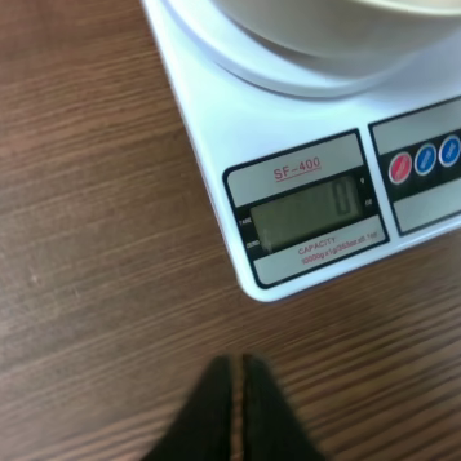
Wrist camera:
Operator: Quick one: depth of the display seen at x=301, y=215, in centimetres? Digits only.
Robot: 18.8
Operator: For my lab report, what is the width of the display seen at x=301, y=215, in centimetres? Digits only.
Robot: 2.0
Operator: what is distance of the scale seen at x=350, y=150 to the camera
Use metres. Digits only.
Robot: 0.193
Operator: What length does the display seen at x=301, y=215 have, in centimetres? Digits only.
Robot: 5.1
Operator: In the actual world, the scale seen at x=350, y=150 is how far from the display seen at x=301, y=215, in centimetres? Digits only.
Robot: 3.8
